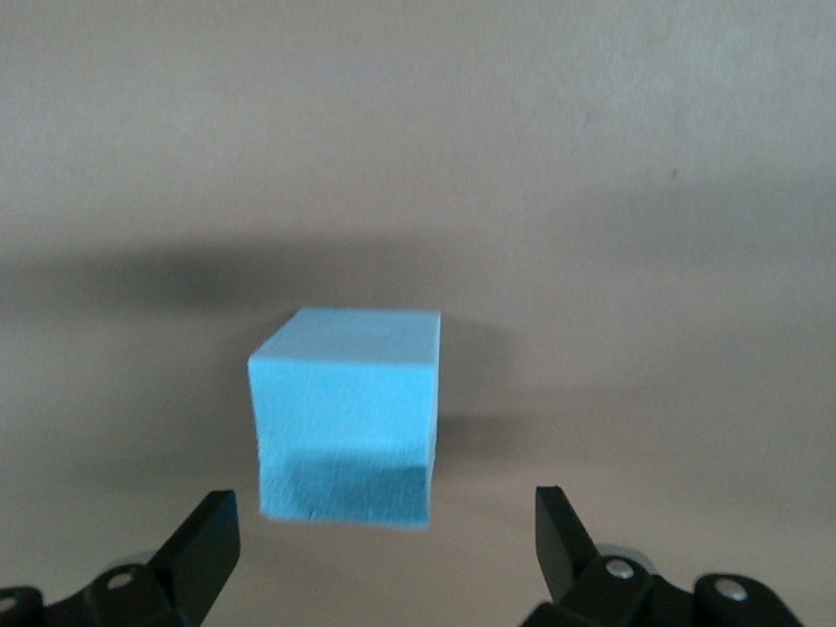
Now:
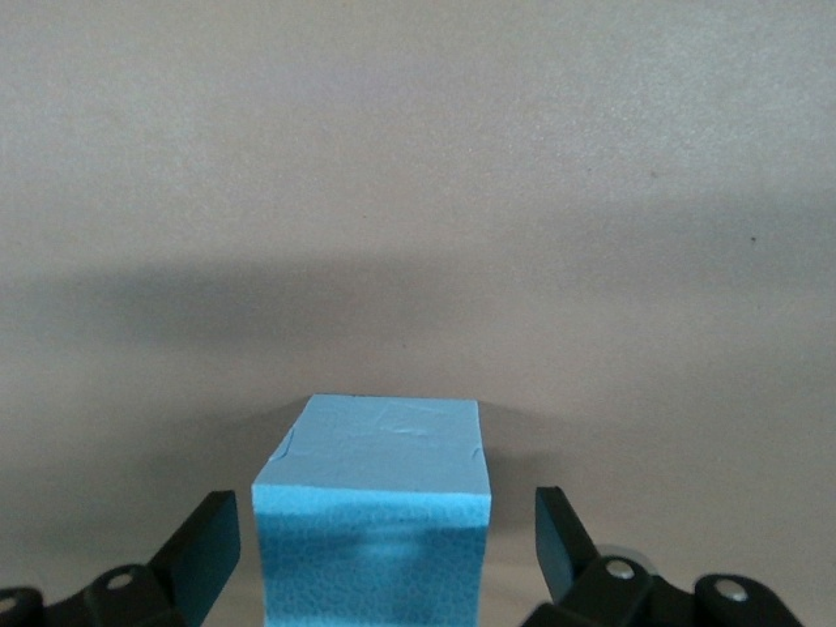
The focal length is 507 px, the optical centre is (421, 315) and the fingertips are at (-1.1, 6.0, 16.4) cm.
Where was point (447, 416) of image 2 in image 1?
[415, 320]
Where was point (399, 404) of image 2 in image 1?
[373, 313]
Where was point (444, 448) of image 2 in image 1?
[405, 341]
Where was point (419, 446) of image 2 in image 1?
[385, 340]
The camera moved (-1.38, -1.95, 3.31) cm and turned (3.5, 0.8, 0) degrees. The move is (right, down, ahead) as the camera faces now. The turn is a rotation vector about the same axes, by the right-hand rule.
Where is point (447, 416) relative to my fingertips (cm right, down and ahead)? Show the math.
In image 1: (415, 320)
Lens distortion: small
Without the rotation = (415, 320) rotated by (-3.5, -0.8, 0) degrees = (408, 351)
Shift in y = 351 - 416 = -65 px
Pixels from centre = 351 - 315 = 36 px
Depth = (focal length * move down - pixels from centre * move ahead) / shift = (507 * (-1.95) - 36 * 3.31) / (-65) = (-988.65 - 119.16) / (-65) = -1107.81 / (-65) = 17.0 cm
Right of the camera = (x - centre x) * depth / focal length = (447 - 421) * 17.0 / 507 = 0.9 cm
Down from the camera = (y - centre y) * depth / focal length = (416 - 315) * 17.0 / 507 = 3.4 cm
Offset = (right, down, depth) - fingertips = (0.9, 3.4, 17.0) - (-1.1, 6.0, 16.4) = (2.0, -2.6, 0.6) cm
Between the fingers? no
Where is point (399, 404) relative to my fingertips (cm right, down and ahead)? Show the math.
In image 1: (373, 313)
Lens distortion: small
Without the rotation = (373, 313) rotated by (-3.5, -0.8, 0) degrees = (366, 344)
Shift in y = 344 - 404 = -60 px
Pixels from centre = 344 - 315 = 29 px
Depth = (focal length * move down - pixels from centre * move ahead) / shift = (507 * (-1.95) - 29 * 3.31) / (-60) = (-988.65 - 95.99) / (-60) = -1084.64 / (-60) = 18.1 cm
Right of the camera = (x - centre x) * depth / focal length = (399 - 421) * 18.1 / 507 = -0.8 cm
Down from the camera = (y - centre y) * depth / focal length = (404 - 315) * 18.1 / 507 = 3.2 cm
Offset = (right, down, depth) - fingertips = (-0.8, 3.2, 18.1) - (-1.1, 6.0, 16.4) = (0.3, -2.8, 1.7) cm
Between the fingers? no
